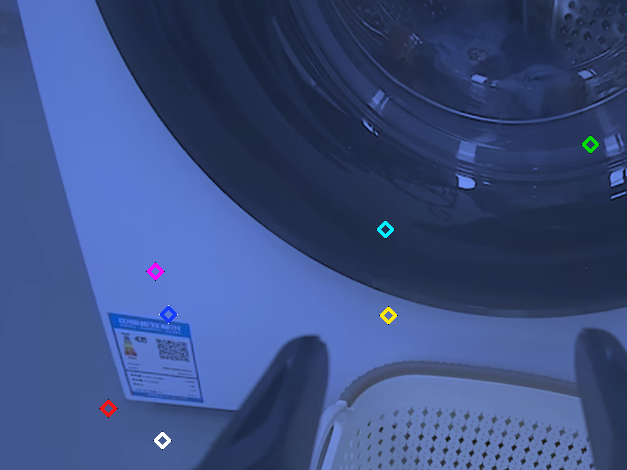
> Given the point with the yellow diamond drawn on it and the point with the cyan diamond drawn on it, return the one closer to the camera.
point with the cyan diamond drawn on it
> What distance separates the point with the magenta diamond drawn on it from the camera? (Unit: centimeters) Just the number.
51.5
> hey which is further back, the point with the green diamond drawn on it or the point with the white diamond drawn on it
point with the white diamond drawn on it
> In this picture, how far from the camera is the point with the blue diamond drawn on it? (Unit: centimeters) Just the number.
54.1
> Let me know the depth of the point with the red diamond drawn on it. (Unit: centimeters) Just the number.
63.7
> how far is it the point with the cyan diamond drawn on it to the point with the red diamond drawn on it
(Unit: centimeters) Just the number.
36.4
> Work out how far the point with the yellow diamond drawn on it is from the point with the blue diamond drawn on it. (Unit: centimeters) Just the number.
17.7
